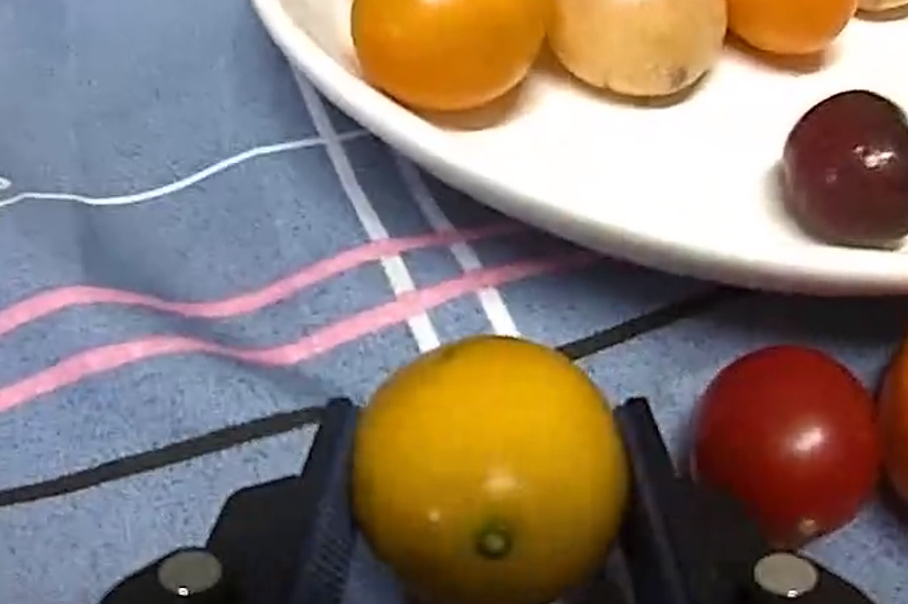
Query: If this shot were printed on clear film and looked at from the front, would the dark plum appear on the left or right of the yellow citrus fruit @ x=487, y=477?
(1) right (2) left
Result: 1
Query: After img = np.flipud(img), which side of the dark plum is the yellow citrus fruit @ x=487, y=477 on, left or right?
(1) left (2) right
Result: 1
Query: Does `assert z(the yellow citrus fruit @ x=487, y=477) >= z(the dark plum)` pass, with z the distance along the camera's optical axis?
(1) no (2) yes
Result: 1
Query: If a cord tied at the lens exactly reached the yellow citrus fruit @ x=487, y=477, would it be too short for the dark plum?
(1) yes (2) no
Result: 1
